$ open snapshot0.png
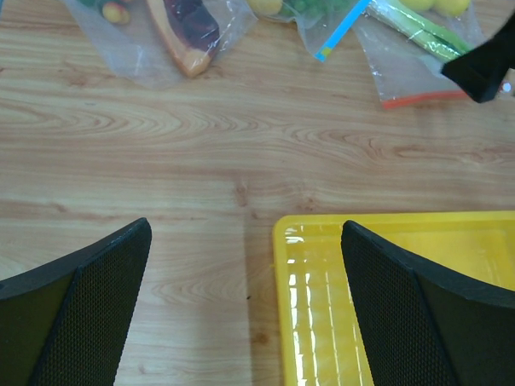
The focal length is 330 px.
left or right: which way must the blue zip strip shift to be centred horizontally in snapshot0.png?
left

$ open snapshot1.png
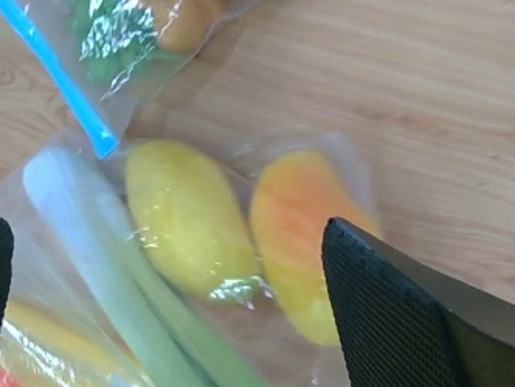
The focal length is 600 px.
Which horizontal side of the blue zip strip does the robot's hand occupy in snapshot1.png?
right

